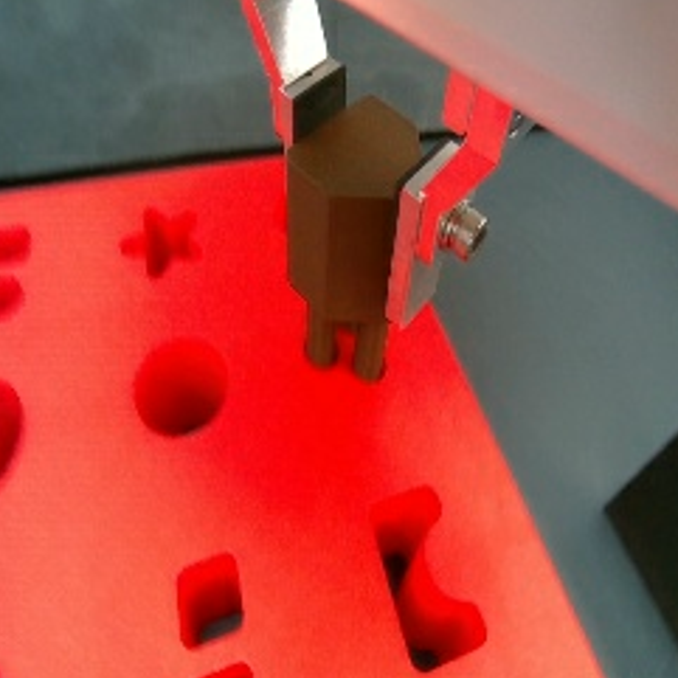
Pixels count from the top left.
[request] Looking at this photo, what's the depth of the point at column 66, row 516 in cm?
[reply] 13.8 centimetres
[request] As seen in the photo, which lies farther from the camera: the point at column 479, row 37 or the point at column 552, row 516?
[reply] The point at column 552, row 516
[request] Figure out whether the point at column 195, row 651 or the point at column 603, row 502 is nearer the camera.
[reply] The point at column 195, row 651
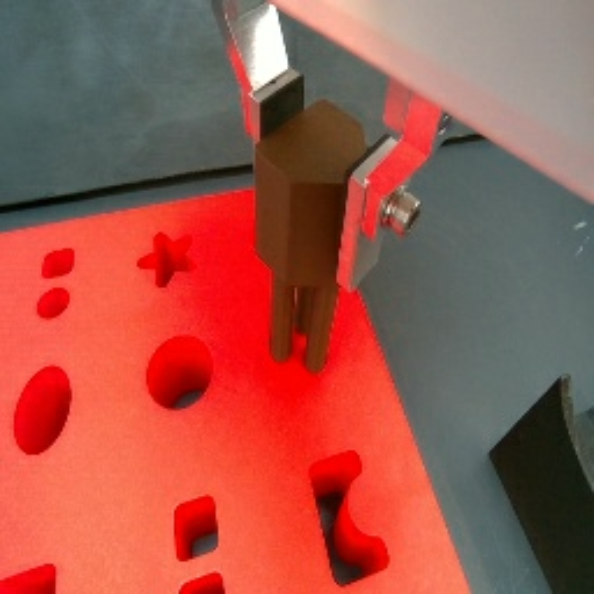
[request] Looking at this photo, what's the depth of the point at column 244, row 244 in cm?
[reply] 24.4 centimetres
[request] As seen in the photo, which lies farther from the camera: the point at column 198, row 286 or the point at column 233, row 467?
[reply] The point at column 198, row 286
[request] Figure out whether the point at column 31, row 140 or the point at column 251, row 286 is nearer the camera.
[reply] The point at column 251, row 286
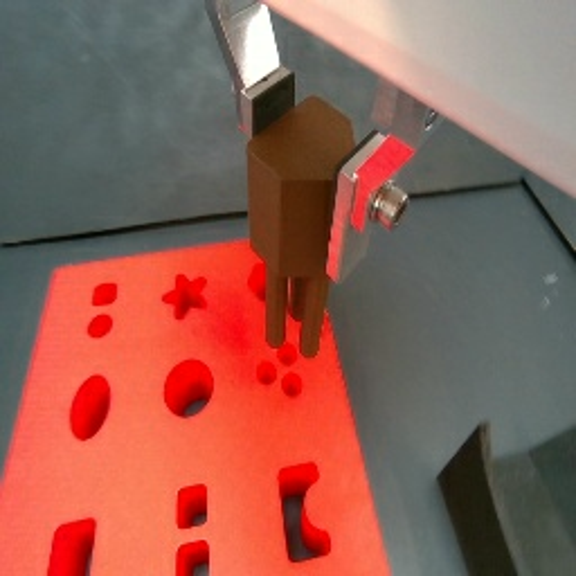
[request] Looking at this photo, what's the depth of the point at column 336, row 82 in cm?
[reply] 40.5 centimetres
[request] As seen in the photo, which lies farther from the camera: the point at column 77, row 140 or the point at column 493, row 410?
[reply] The point at column 77, row 140
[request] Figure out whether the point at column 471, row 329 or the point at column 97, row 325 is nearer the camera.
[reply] The point at column 97, row 325
